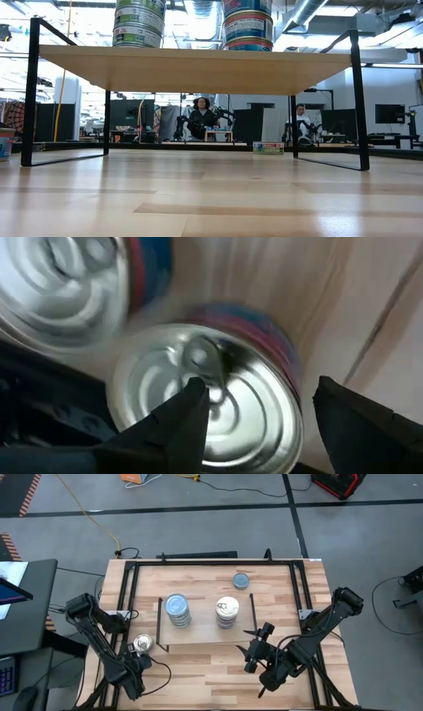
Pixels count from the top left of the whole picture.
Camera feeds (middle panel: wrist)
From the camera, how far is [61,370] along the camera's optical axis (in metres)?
0.197

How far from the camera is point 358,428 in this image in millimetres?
71

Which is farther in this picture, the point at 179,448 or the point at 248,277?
the point at 248,277

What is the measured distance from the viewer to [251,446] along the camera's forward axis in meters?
0.126

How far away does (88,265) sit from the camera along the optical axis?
124 mm

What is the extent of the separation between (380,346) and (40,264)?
16.0 cm

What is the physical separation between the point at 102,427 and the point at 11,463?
162 mm

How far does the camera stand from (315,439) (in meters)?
0.160

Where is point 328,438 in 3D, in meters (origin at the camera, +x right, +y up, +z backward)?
(0.038, -0.028, -0.090)

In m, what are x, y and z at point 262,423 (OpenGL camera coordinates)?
(0.022, -0.029, -0.119)

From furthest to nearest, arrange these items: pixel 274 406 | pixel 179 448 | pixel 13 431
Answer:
pixel 13 431
pixel 274 406
pixel 179 448

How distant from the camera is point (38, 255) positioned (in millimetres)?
131

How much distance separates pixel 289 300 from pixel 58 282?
10.8 centimetres

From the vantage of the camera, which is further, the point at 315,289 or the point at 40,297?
the point at 40,297

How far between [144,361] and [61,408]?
106 mm

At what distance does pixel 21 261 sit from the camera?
136mm

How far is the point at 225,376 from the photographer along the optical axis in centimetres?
11.5

